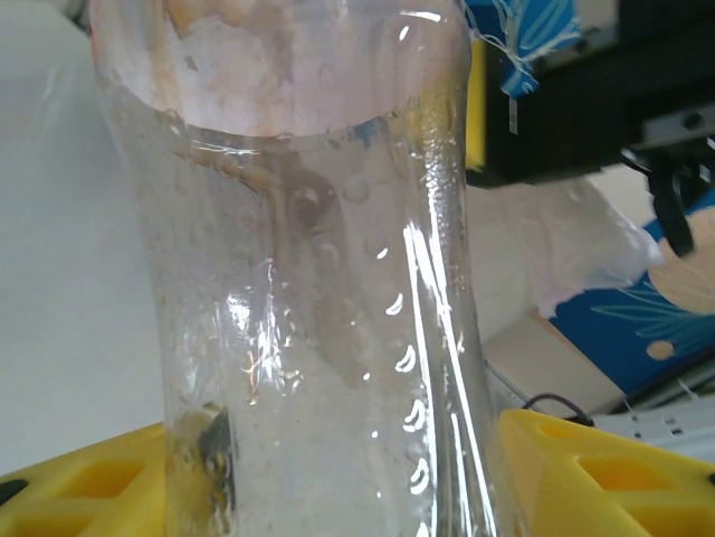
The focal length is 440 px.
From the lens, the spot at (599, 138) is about 7.1 inches away.
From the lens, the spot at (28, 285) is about 12.0 inches away.
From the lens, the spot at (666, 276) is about 25.0 inches away.
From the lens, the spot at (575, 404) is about 29.7 inches away.
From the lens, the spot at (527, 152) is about 7.9 inches away.
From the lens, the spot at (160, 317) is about 14.4 inches away.
